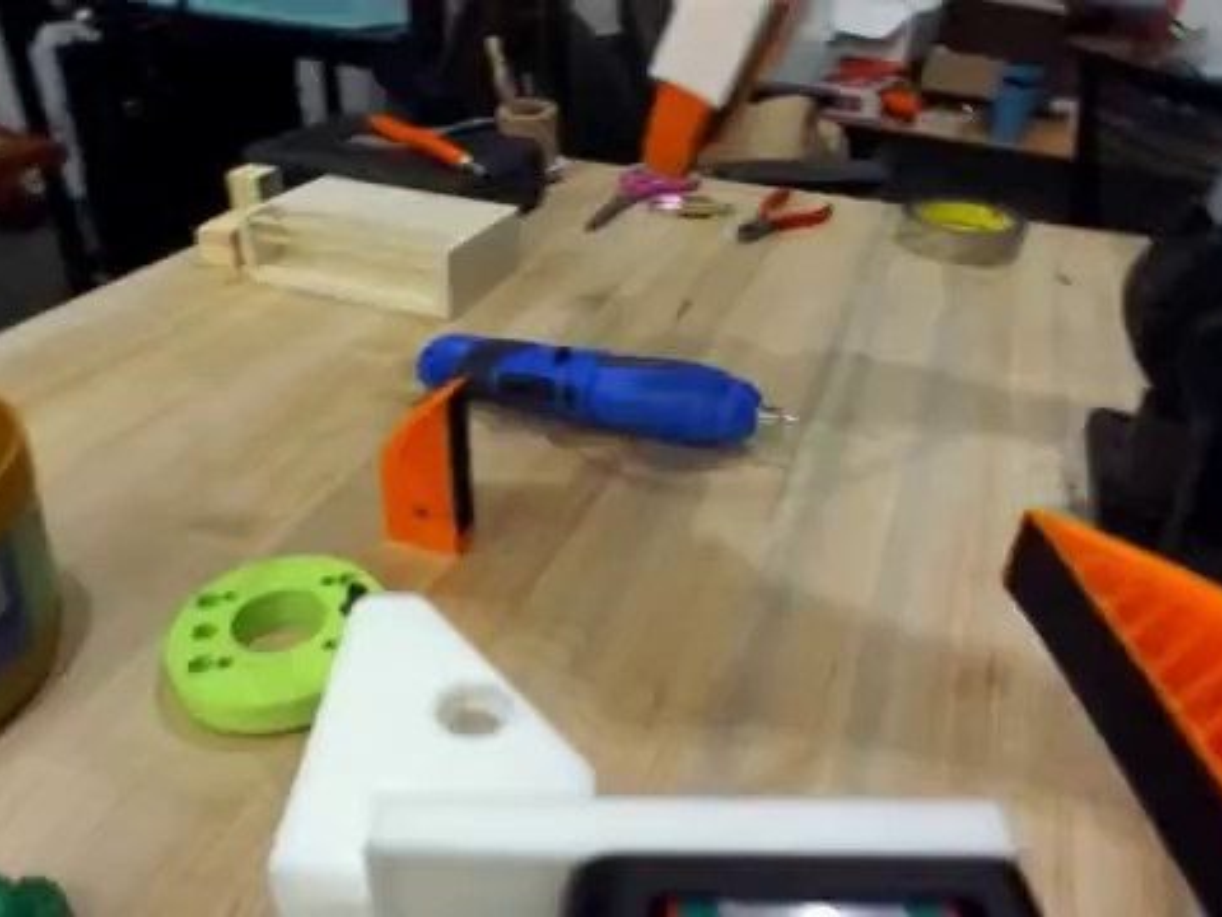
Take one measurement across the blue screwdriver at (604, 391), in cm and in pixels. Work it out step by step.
Real span ≈ 4.2 cm
Edge pixels: (598, 425), (611, 353)
Span in pixels = √((611 − 598)² + (425 − 353)²) = 73 px
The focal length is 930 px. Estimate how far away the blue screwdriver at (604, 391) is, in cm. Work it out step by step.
Depth = focal length × real span / span in pixels = 930 × 4.2 / 73 = 53.5 cm
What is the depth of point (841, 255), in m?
0.799
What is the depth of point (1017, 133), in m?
2.039
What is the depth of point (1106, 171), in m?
1.485
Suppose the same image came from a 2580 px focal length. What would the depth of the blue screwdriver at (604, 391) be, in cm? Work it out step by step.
Depth = focal length × real span / span in pixels = 2580 × 4.2 / 73 = 148.4 cm
